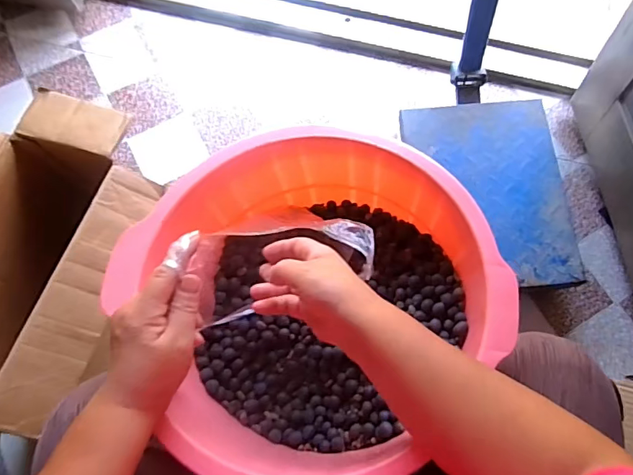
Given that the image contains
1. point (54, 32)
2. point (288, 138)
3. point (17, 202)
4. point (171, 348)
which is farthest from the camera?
point (54, 32)

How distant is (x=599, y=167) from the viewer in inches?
35.18

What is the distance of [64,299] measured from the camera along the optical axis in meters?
0.664

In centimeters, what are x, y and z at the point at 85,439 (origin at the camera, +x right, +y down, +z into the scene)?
(-16.5, 14.8, 36.6)

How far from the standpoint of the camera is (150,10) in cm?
124.4

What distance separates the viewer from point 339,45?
3.642 feet

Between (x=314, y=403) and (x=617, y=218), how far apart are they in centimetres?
71.5

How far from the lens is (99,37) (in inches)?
48.63

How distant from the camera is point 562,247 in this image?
799mm

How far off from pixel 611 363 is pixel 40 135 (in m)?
1.022

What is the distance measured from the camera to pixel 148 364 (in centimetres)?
38.2

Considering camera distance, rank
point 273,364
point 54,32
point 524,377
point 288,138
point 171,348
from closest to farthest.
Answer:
point 171,348
point 524,377
point 288,138
point 273,364
point 54,32

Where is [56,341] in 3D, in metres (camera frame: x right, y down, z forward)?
(-0.326, 0.134, 0.652)

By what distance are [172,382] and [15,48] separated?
116.1 centimetres

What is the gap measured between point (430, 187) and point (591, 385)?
0.846 feet

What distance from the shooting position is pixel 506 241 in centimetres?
81.4

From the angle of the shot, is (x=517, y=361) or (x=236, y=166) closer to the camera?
(x=517, y=361)

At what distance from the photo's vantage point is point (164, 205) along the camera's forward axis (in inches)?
19.69

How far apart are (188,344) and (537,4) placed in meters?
1.491

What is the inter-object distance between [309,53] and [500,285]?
2.842 ft

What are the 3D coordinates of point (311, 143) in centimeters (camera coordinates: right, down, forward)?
(-0.3, -10.1, 51.5)

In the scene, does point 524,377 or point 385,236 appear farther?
point 385,236

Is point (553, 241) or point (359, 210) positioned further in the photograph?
point (553, 241)
